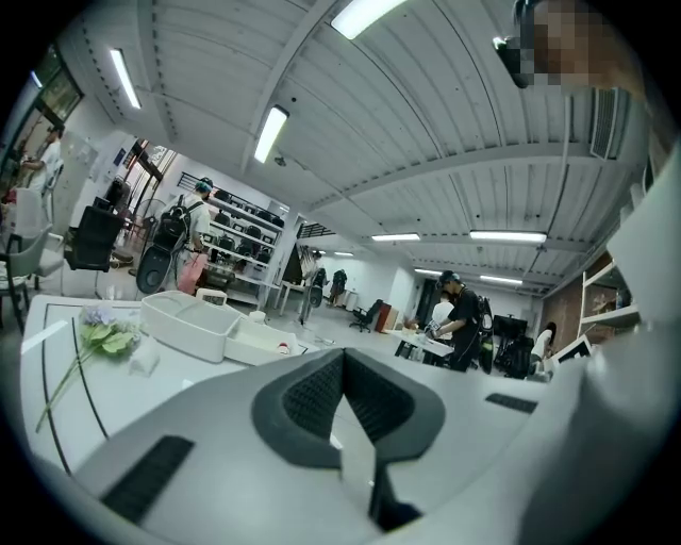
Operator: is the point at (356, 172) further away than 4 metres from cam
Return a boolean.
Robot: false
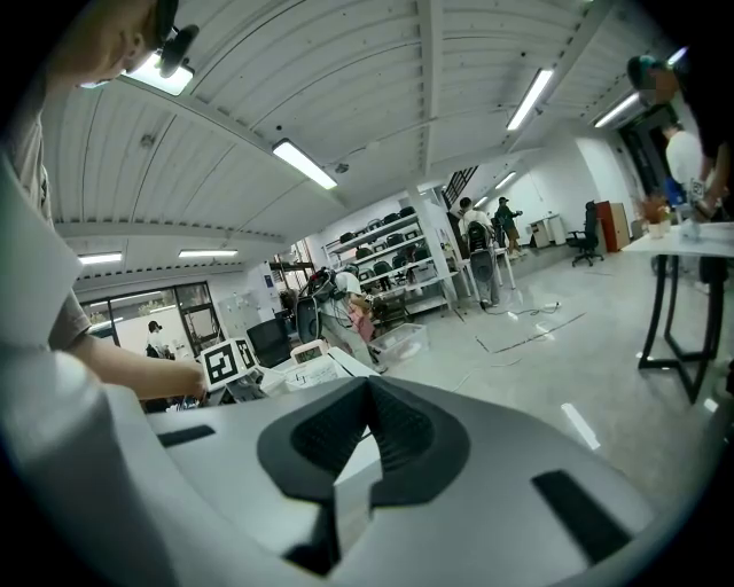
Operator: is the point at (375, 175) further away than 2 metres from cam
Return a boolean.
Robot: true
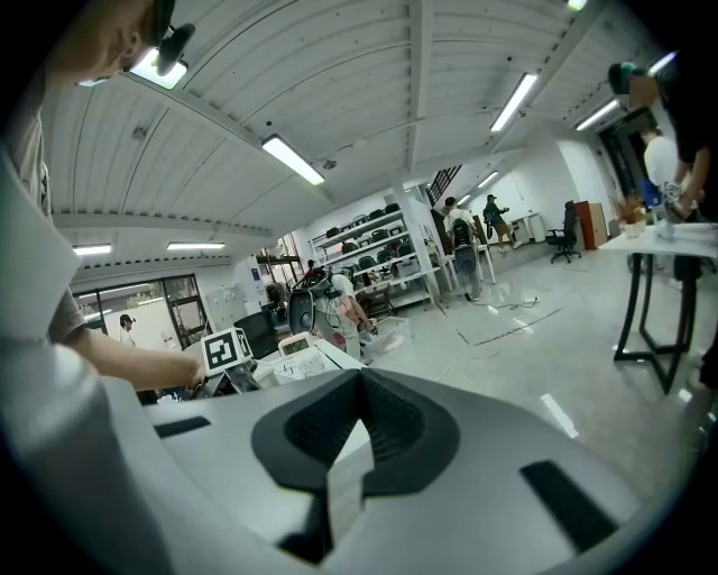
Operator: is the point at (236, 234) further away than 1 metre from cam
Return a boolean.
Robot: true
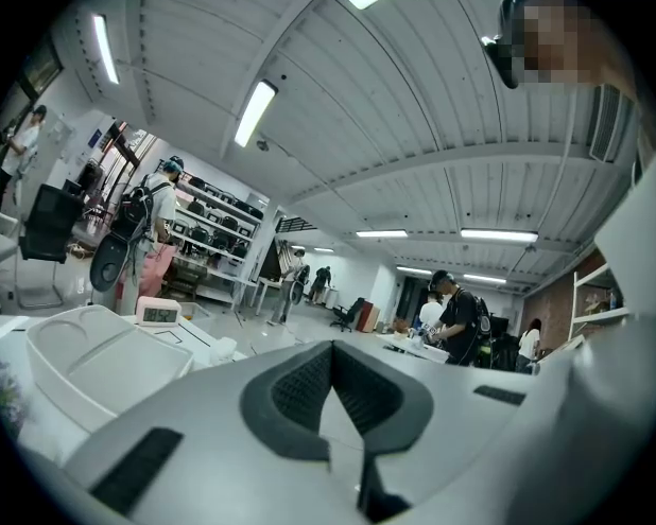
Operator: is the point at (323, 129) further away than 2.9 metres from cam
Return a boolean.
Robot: false
